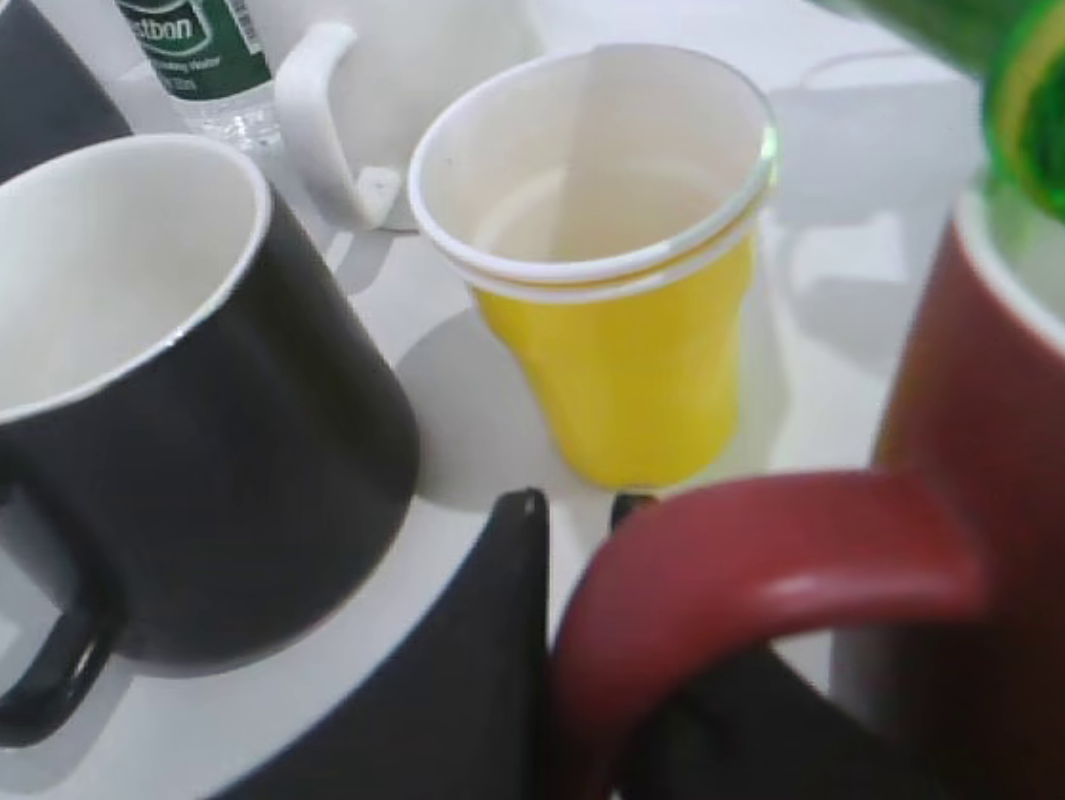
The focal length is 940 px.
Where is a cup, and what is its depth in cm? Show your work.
Position in the image: (590, 188)
Endpoints: (529, 63), (737, 392)
Span in pixels = √((737 - 529)² + (392 - 63)²) = 389 px
Real span ≈ 8.8 cm
Distance = focal length × real span / span in pixels = 940 × 8.8 / 389 = 21.3 cm
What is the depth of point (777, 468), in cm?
22.0
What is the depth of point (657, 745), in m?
0.069
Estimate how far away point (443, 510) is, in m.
0.230
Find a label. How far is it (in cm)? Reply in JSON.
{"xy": [180, 2], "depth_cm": 32.7}
